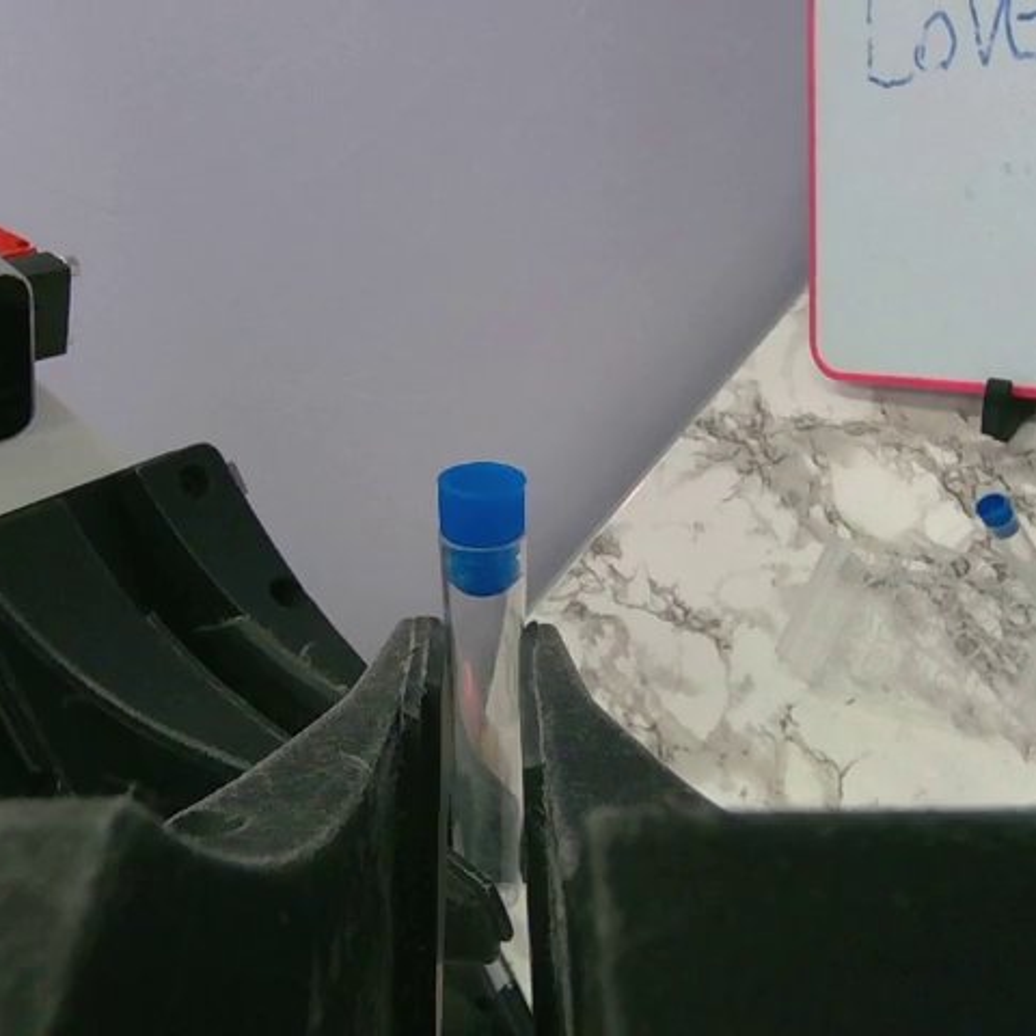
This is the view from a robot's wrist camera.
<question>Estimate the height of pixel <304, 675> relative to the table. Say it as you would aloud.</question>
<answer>Thirty-three centimetres</answer>
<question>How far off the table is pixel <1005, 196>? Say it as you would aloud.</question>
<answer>Ten centimetres</answer>
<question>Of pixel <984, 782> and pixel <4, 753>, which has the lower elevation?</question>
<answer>Pixel <984, 782></answer>
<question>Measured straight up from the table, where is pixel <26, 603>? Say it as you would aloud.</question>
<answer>Thirty-eight centimetres</answer>
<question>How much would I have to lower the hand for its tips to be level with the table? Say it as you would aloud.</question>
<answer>Thirty-three centimetres</answer>
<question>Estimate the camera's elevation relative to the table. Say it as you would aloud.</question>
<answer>Forty-one centimetres</answer>
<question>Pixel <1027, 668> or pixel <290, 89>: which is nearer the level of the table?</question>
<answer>Pixel <1027, 668></answer>
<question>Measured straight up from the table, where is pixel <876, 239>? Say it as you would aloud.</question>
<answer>Eight centimetres</answer>
